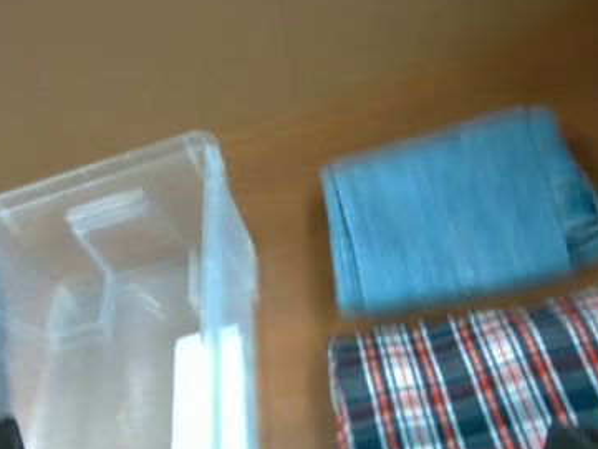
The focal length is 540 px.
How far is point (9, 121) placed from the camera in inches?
24.67

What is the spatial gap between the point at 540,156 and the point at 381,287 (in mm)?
188

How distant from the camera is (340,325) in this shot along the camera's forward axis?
0.485 metres

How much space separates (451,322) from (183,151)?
279 mm

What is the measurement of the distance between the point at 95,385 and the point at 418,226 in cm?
35.2

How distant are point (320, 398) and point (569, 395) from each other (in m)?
0.191

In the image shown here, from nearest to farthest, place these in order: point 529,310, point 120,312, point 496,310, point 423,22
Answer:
point 529,310 < point 496,310 < point 120,312 < point 423,22

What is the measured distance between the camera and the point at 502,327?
0.398m

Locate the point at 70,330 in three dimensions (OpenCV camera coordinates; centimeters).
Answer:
(-25.0, 11.6, 58.2)

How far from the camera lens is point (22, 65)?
1.900 feet

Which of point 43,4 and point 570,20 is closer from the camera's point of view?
point 43,4

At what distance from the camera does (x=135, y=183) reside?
51.0cm

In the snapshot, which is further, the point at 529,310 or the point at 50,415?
the point at 50,415

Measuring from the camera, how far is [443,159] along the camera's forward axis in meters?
0.522

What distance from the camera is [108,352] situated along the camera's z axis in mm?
548

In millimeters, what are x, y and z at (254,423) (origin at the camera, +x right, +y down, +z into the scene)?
(-38, 169, 449)

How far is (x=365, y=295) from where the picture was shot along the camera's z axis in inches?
18.23

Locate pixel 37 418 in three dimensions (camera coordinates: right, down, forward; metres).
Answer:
(-0.254, 0.189, 0.511)

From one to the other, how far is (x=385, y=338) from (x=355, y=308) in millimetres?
46

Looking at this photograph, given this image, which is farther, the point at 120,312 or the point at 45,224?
the point at 120,312

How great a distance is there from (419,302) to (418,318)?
17 millimetres

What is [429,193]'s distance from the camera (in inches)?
19.83

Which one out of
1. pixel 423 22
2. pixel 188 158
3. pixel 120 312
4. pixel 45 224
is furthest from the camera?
pixel 423 22
